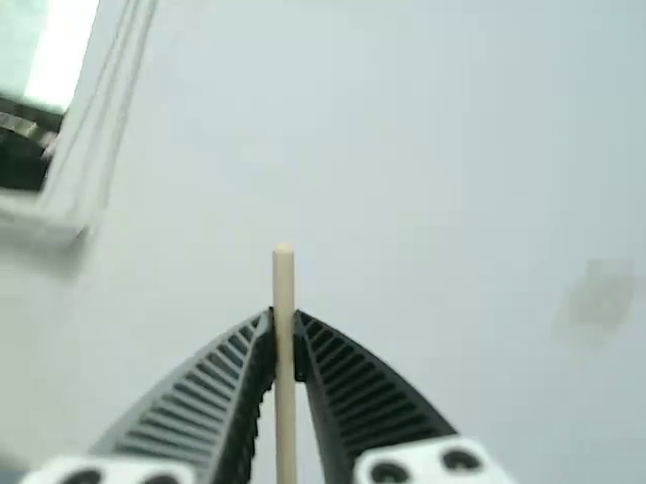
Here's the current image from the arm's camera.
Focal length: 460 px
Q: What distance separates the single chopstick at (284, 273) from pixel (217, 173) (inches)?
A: I get 15.0 in.
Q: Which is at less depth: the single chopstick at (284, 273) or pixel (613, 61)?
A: The closer one is the single chopstick at (284, 273).
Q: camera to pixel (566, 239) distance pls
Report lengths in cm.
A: That's 45.1 cm.
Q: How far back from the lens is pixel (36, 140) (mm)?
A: Looks like 503 mm.
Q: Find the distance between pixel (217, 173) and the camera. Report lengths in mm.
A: The depth is 489 mm.
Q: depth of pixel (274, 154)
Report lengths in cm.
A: About 48.4 cm.
